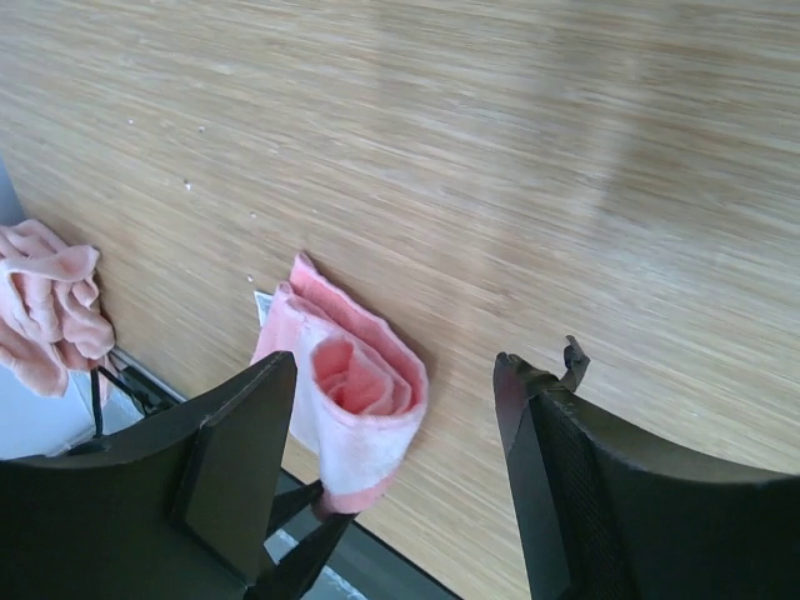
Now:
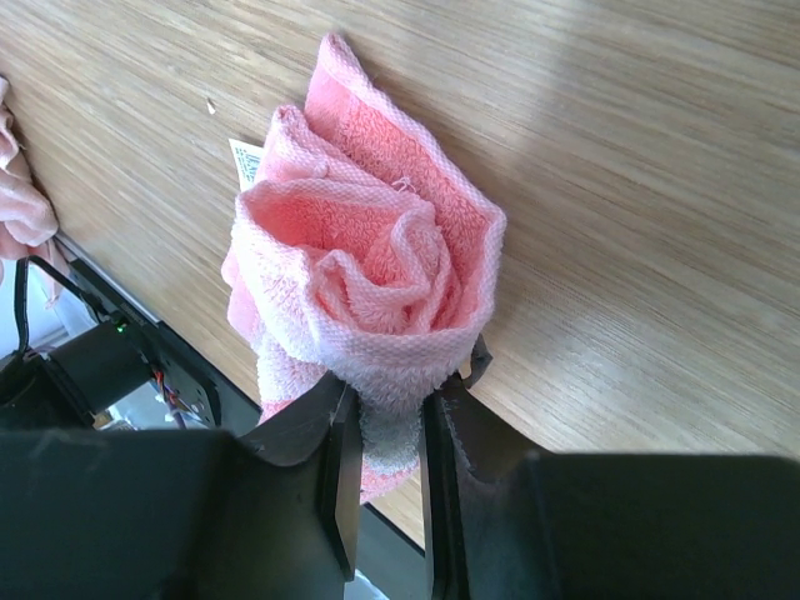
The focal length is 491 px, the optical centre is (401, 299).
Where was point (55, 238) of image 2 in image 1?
[111, 351]
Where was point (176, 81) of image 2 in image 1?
[229, 264]
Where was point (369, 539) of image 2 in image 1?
[358, 553]
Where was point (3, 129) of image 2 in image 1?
[89, 281]
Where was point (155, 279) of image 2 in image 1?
[197, 376]
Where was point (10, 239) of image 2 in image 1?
[78, 355]
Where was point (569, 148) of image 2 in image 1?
[413, 304]
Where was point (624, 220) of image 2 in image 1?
[438, 332]
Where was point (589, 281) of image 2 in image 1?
[434, 358]
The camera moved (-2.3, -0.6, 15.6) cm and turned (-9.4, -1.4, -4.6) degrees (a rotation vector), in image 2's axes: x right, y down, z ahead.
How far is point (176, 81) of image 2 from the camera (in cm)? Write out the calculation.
In image 1: (229, 264)
Lens distortion: small
Corrected for the turn = (229, 264) rotated by (9.4, 1.4, 4.6) degrees = (244, 168)
Parallax in y = 168 - 81 = 87 px
Pixels from centre = 168 - 299 = -131 px
Depth = (focal length × move down - pixels from centre × move ahead) / parallax = (491 × (-0.6) - (-131) × 15.6) / 87 = (-294.6 - (-2043.6)) / 87 = 1749 / 87 = 20.1 cm
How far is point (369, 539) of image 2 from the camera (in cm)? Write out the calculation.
In image 1: (358, 553)
Lens distortion: small
Corrected for the turn = (358, 553) rotated by (9.4, 1.4, 4.6) degrees = (357, 454)
Parallax in y = 454 - 539 = -85 px
Pixels from centre = 454 - 299 = 155 px
Depth = (focal length × move down - pixels from centre × move ahead) / parallax = (491 × (-0.6) - 155 × 15.6) / (-85) = (-294.6 - 2418) / (-85) = -2712.6 / (-85) = 31.9 cm
